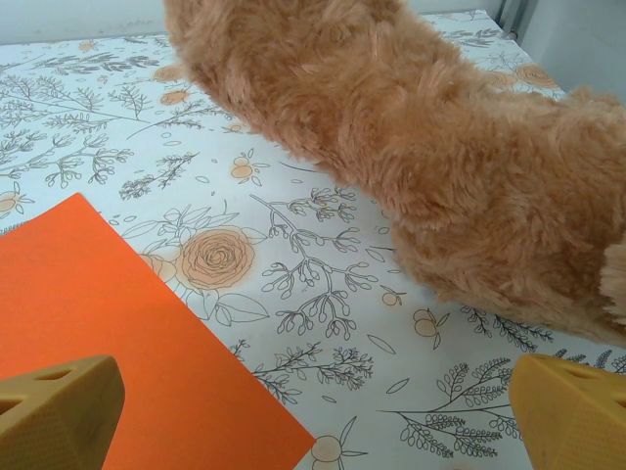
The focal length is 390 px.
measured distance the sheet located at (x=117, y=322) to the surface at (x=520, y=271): 16.6 cm
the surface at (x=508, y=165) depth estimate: 11.4 cm
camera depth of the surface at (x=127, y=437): 14.4 cm
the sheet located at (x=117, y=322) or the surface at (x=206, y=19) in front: the surface at (x=206, y=19)
